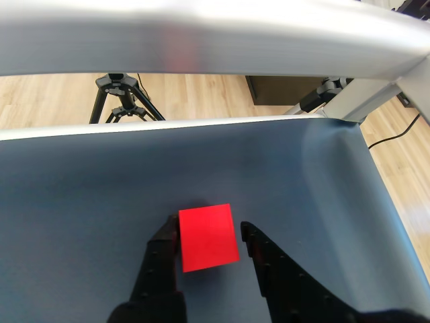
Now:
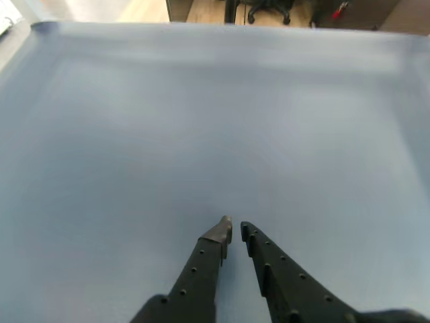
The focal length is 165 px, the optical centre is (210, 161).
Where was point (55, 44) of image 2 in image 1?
out of view
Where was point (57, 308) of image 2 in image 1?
out of view
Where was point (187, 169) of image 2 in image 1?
out of view
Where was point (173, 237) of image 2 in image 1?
out of view
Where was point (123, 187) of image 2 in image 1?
out of view
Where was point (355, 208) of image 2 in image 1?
out of view
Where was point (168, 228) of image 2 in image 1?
out of view
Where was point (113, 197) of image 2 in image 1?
out of view
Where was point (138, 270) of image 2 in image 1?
out of view
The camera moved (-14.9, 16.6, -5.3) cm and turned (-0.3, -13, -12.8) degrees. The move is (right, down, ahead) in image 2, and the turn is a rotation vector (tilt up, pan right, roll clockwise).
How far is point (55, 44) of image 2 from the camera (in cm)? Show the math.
In image 1: out of view, so can't triangulate
Estimated depth ~ 22.1 cm
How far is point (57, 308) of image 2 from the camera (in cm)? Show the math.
In image 1: out of view, so can't triangulate
Estimated depth ~ 12.0 cm
